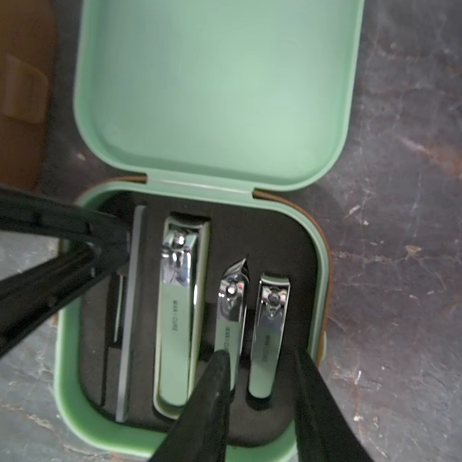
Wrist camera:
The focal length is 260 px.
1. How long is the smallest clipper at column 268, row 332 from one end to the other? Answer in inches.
2.2 in, roughly.
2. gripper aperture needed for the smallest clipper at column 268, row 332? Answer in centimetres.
The smallest clipper at column 268, row 332: about 1.4 cm.
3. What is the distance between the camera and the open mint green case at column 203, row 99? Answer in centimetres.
Somewhere near 11.5 cm.
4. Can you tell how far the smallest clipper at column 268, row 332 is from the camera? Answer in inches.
It's about 4.6 in away.
